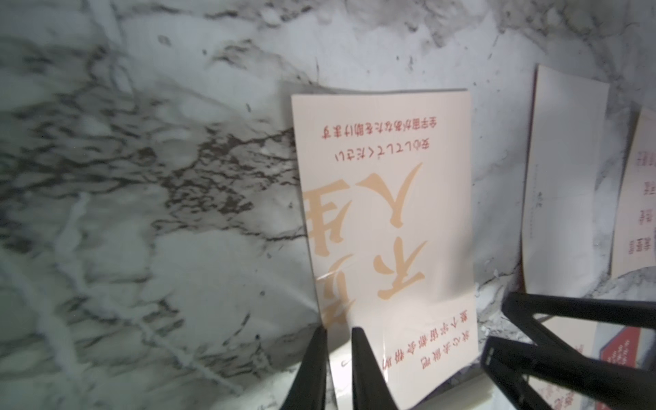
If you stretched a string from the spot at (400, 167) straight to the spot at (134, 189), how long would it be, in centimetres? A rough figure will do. 9
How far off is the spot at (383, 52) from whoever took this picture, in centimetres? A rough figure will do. 9
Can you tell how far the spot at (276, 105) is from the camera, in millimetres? 75
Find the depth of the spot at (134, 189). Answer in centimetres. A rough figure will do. 6
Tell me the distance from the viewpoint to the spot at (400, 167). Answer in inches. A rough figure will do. 4
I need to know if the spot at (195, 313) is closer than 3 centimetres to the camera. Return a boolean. false
